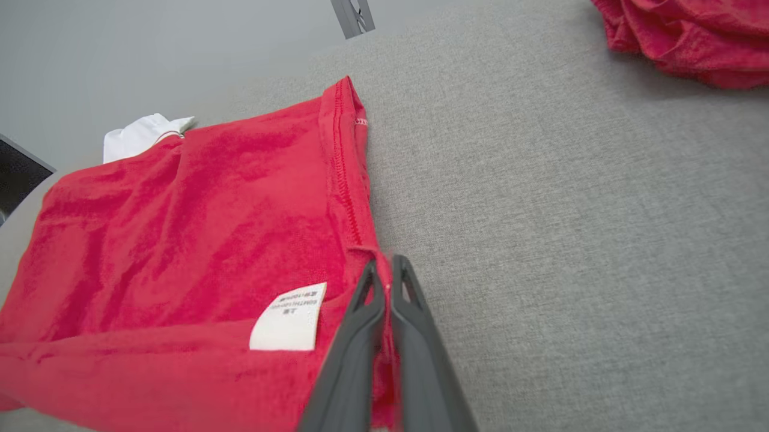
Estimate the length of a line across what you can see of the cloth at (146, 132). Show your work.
True size ≈ 9.5 cm
Opposite edges: (103, 152), (178, 119)
Size in the image = sqrt((178 - 103)^2 + (152 - 119)^2) = 82 px
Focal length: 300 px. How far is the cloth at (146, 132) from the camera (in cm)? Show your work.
Distance from the camera = focal length * true size / size in the image = 300 * 9.5 / 82 = 34.8 cm
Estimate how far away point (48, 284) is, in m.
0.227
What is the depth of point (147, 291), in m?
0.200
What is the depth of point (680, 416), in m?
0.105
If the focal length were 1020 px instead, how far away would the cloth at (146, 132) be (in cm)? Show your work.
Distance from the camera = focal length * true size / size in the image = 1020 * 9.5 / 82 = 118.2 cm
